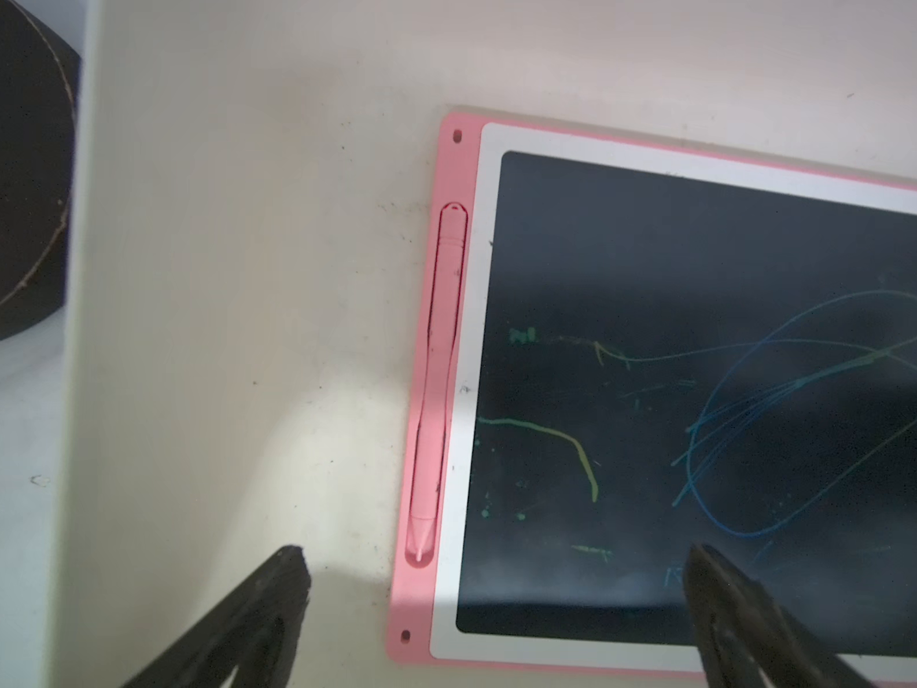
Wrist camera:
Query: If a cursor that belongs on the writing tablet sat on the pink stylus instead, which way would it be off, left or right?
Result: Left.
Query: Should the gripper head left in the camera's view if it wants to get sideways closer to the writing tablet?
Result: No.
